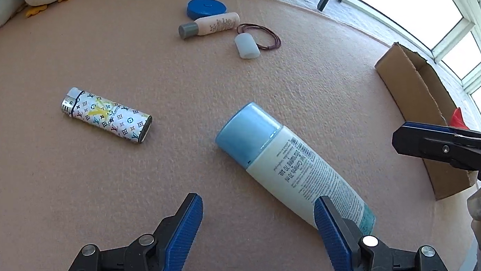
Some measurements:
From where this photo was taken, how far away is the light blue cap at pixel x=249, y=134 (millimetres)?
Looks like 136 mm.

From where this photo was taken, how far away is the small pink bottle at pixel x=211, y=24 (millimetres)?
Looks like 200 mm.

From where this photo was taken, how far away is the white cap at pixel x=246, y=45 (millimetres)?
Looks like 207 mm.

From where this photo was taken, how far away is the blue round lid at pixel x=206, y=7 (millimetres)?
Looks like 219 mm.

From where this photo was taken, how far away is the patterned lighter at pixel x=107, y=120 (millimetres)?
Looks like 122 mm.

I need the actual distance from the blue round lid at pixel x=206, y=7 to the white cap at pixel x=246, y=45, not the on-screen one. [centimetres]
That's roughly 8.3 cm.

